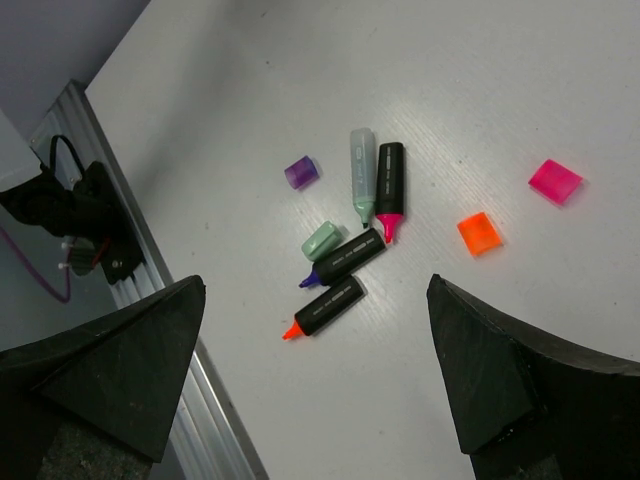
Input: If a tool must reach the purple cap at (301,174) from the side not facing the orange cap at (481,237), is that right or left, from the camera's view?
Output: left
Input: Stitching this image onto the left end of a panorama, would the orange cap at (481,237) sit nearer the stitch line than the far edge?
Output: yes
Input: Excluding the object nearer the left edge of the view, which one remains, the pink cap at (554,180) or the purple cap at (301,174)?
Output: the pink cap
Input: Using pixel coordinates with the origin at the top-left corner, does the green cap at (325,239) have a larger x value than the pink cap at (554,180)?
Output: no
